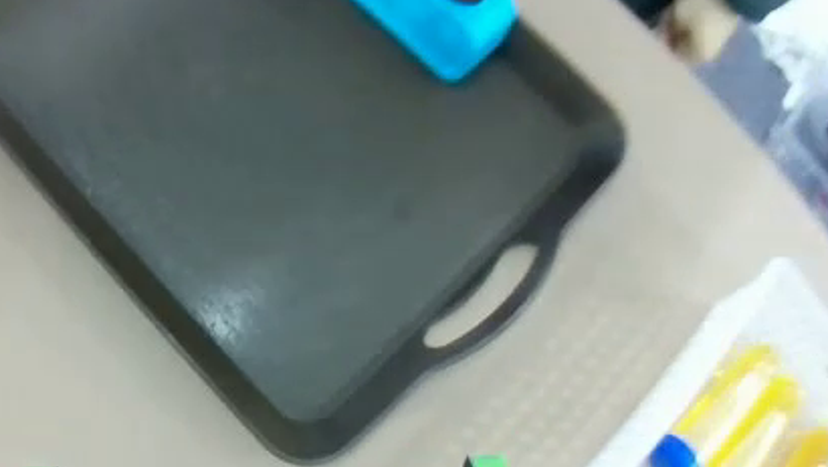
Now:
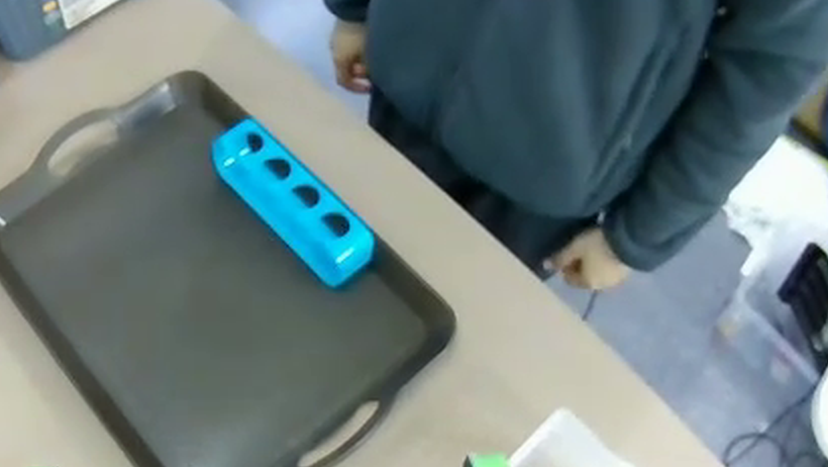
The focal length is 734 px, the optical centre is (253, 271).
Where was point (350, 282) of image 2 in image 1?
[474, 73]
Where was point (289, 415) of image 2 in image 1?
[407, 266]
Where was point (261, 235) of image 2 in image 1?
[339, 11]
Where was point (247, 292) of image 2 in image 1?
[328, 89]
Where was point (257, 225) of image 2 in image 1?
out of view
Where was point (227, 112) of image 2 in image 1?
out of view
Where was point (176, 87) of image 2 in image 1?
out of view
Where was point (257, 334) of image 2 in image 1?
[349, 149]
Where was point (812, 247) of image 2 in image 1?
out of view
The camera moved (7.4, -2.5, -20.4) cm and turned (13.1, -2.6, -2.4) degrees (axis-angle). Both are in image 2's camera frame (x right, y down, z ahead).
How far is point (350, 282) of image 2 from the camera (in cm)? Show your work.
Same point in image 1: (474, 73)
Lens distortion: too large to triangulate
Depth ≈ 64.8 cm
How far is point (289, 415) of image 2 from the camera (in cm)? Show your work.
Same point in image 1: (407, 266)
Lens distortion: small
Corrected for the turn = (407, 266) rotated by (-13.1, 2.6, 2.4) degrees = (443, 445)
Shift in x = 443 − 289 = 154 px
Pixels from centre = 443 − 253 = 190 px
Depth = (focal length × move right − pixels from centre × move ahead) ÷ shift = (734 × 7.4 − 190 × (-20.4)) ÷ 154 = (5431.6 − (-3876)) ÷ 154 = 9307.6 ÷ 154 = 60.4 cm
